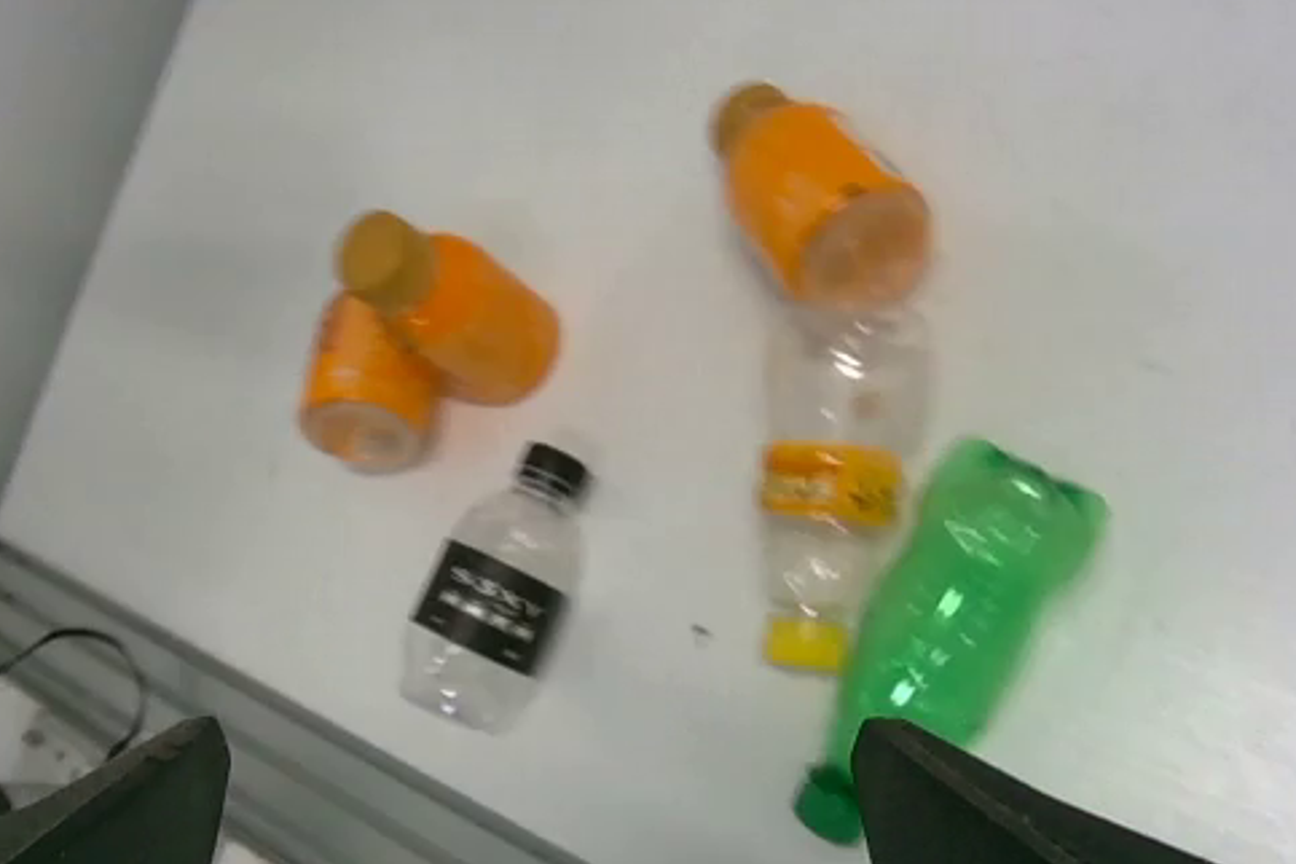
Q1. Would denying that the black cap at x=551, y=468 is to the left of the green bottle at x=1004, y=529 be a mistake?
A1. yes

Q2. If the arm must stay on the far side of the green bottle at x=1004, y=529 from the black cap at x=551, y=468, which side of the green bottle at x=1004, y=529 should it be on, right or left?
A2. right

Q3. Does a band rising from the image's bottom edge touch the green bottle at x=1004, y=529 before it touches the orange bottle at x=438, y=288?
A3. yes

